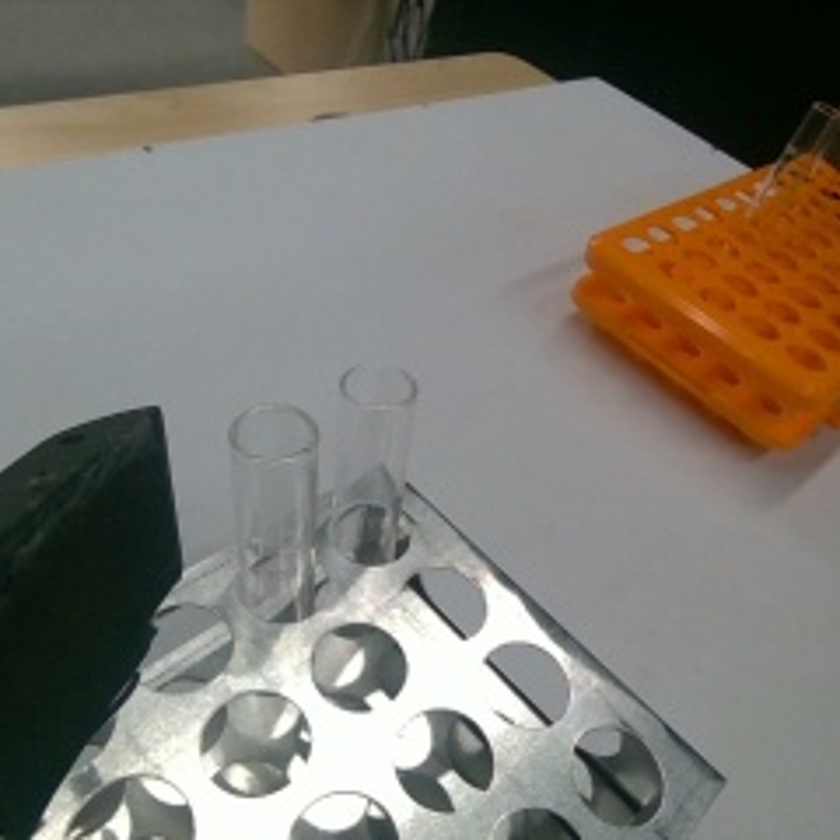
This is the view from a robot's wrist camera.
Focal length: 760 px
toward the orange rack at <764, 302>, the camera-relative depth direction for the tube at <379, 390>: farther
Taking the tube at <379, 390> as reference, the orange rack at <764, 302> appears on the right side in the photo.
